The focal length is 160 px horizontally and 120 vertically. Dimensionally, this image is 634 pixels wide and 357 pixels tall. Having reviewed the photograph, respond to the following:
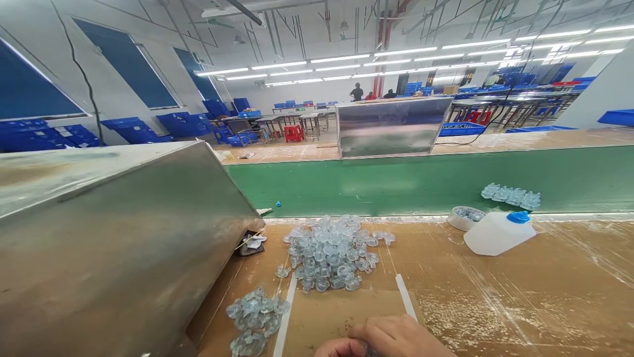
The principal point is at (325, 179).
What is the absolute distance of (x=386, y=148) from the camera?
38.87 inches

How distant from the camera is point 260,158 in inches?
45.67

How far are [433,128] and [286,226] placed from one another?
1.028m

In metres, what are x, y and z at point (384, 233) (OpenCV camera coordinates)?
(0.168, 0.204, 0.444)

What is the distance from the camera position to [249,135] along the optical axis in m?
4.031

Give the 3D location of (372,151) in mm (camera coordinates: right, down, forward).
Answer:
(303, -242, 1001)

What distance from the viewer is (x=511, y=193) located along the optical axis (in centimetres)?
57.2

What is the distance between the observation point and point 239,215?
425 mm

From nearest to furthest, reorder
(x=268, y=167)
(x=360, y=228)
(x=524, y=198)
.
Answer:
1. (x=360, y=228)
2. (x=524, y=198)
3. (x=268, y=167)

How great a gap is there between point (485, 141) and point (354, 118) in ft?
3.158

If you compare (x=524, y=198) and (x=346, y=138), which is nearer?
(x=524, y=198)

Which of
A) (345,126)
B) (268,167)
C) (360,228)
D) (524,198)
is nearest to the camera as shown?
(360,228)

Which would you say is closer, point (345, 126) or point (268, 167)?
point (345, 126)

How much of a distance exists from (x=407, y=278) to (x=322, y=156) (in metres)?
0.922

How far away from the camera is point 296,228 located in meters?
0.487

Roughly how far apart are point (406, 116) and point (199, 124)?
8.314m

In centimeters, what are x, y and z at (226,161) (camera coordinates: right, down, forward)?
(-79.1, -18.5, 123.4)

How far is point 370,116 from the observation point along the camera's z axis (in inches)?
32.80

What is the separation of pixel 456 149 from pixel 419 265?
44.86 inches

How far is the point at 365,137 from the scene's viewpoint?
0.945 m

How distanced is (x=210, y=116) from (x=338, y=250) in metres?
9.290

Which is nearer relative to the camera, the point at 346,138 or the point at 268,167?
the point at 346,138

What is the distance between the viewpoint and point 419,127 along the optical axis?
885 millimetres
